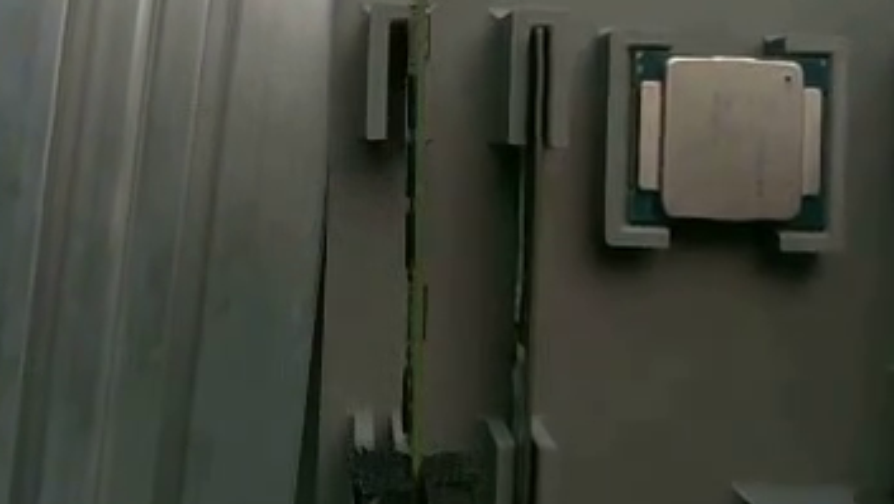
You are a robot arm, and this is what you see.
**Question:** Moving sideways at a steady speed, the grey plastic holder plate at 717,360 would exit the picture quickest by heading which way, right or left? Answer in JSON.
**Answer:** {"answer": "right"}

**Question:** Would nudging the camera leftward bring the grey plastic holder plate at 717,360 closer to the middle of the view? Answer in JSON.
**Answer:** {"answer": "no"}

